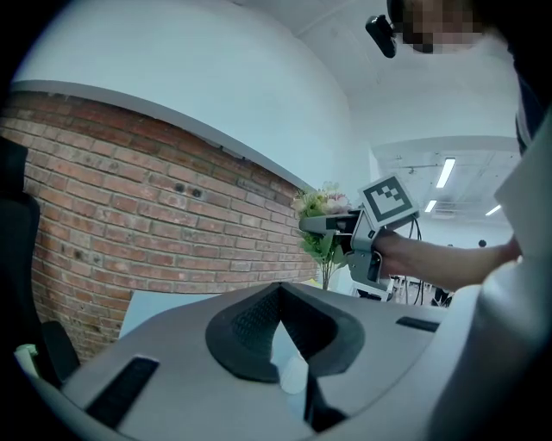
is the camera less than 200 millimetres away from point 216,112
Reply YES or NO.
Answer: NO.
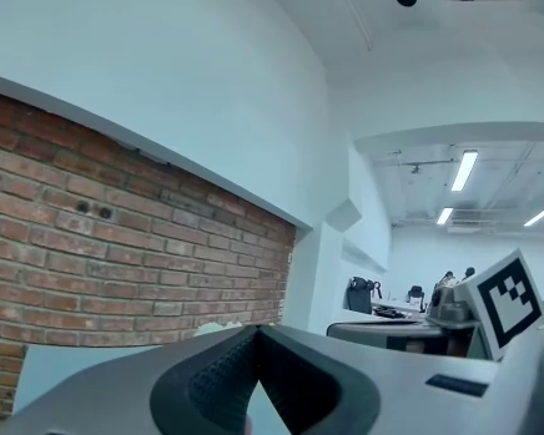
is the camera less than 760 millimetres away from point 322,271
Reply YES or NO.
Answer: NO.
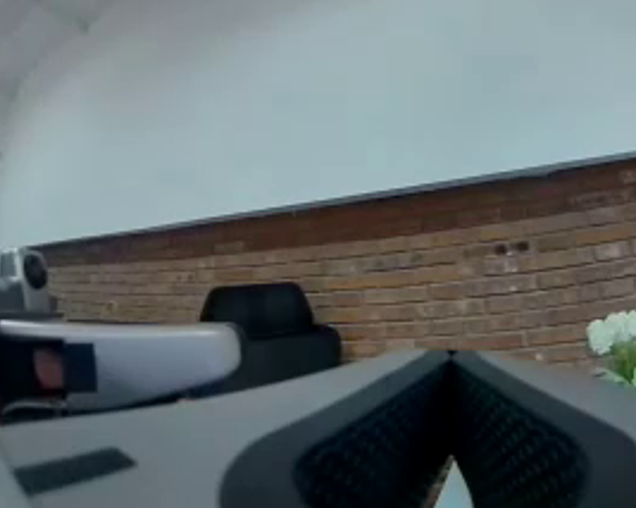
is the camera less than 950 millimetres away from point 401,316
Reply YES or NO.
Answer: NO.
